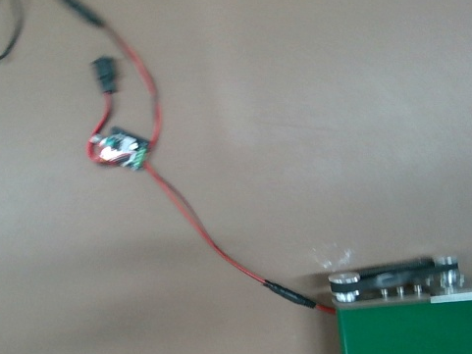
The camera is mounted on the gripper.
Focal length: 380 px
The width of the small circuit board is 1.5 inches.
Based on the photo, the length of the small circuit board is estimated at 2.2 inches.
The small circuit board has a depth from the camera of 16.6 inches.
